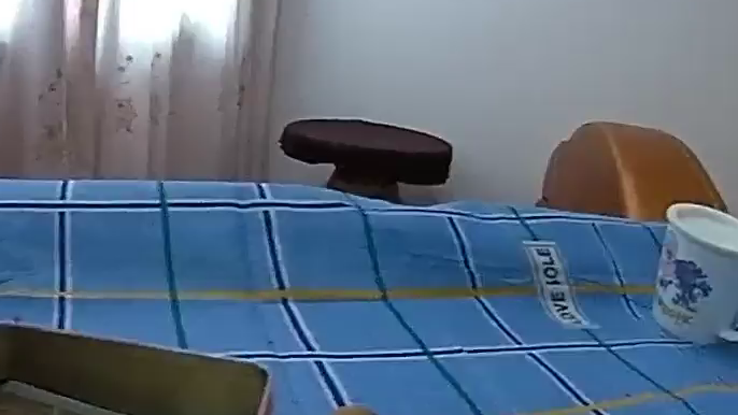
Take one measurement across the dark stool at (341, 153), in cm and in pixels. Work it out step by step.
Actual size ≈ 58.0 cm
Edge pixels: (280, 141), (448, 174)
Size in pixels = √((448 - 280)² + (174 - 141)²) = 171 px
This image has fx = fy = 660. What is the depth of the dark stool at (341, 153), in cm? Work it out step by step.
Distance from the camera = focal length × actual size / size in pixels = 660 × 58.0 / 171 = 223.9 cm
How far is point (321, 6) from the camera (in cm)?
251.2
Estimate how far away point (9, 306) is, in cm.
41.2
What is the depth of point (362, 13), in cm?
248.5
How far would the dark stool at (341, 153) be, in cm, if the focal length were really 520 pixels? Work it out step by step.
Distance from the camera = focal length × actual size / size in pixels = 520 × 58.0 / 171 = 176.4 cm
